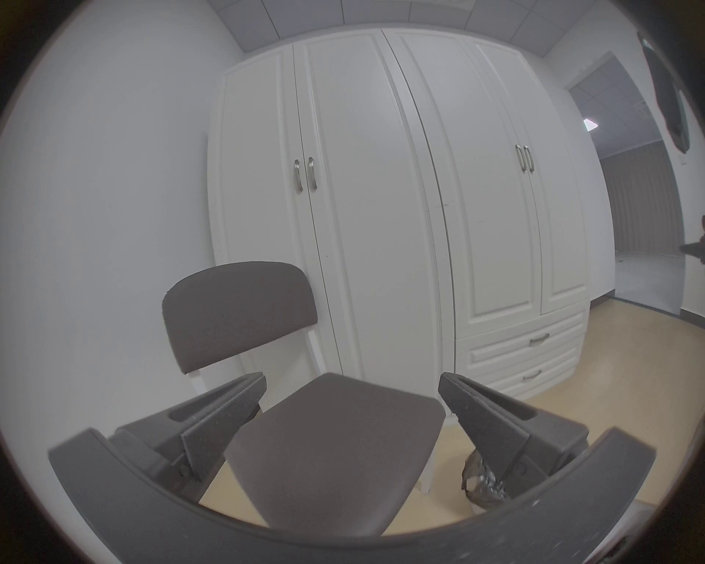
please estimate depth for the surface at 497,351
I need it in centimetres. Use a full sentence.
The surface at 497,351 sits 57.6cm from the camera.

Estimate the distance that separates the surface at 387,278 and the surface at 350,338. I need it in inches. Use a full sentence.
The surface at 387,278 and the surface at 350,338 are 9.0in apart.

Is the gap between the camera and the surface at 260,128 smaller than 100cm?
Yes.

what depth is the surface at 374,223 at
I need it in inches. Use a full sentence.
The surface at 374,223 has a depth from the camera of 21.6in.

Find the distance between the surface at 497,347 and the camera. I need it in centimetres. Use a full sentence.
The depth of the surface at 497,347 is 57.5cm.

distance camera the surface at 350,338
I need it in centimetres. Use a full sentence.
Relative to the camera, the surface at 350,338 sits at a depth of 60.7cm.

